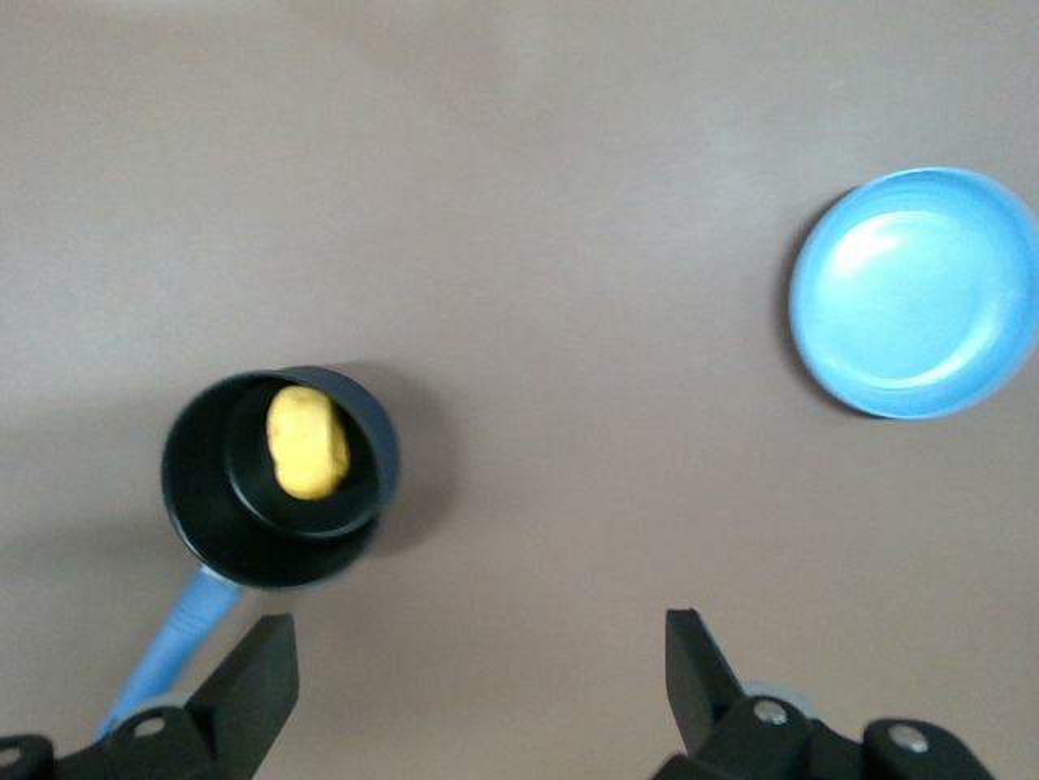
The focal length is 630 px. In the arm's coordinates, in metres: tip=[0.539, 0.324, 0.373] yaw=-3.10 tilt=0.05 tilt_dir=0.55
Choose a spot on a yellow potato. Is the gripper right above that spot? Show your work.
Yellow potato: at (309, 446)
Where the gripper would land: (527, 400)
Gap right in the image: about -0.169 m
Gap up in the image: about -0.027 m
Image right, in the arm's axes = (cos(yaw), sin(yaw)) = (cos(-3.10), sin(-3.10)) = (-0.999, -0.042)
Image up, in the arm's axes = (-sin(yaw), cos(yaw)) = (0.042, -0.999)
Move = gap right * image right + gap up * image up = -0.169 * (-0.999, -0.042) + (-0.027) * (0.042, -0.999) = (0.168, 0.034) m
Goal = tip + move = (0.539, 0.324) + (0.168, 0.034) = (0.707, 0.358) m
Distance to move = sqrt(0.168^2 + 0.034^2) = 0.171 m
Lined up (within 0.02 m)? 0.171 >= 0.02, so no
